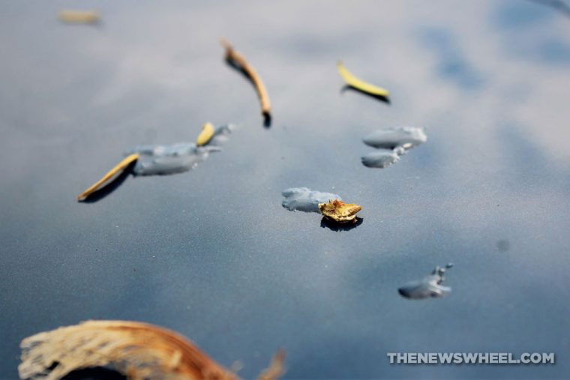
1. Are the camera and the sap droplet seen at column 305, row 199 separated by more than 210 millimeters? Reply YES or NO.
NO
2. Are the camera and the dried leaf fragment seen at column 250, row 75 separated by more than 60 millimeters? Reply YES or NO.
YES
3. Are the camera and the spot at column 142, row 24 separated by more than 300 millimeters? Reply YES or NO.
NO
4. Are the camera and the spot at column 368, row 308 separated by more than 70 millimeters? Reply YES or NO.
YES
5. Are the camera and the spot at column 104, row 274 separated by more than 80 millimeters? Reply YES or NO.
YES
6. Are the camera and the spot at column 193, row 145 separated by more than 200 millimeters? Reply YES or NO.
NO
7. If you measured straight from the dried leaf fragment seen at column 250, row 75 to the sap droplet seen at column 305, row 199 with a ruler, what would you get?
29 millimeters
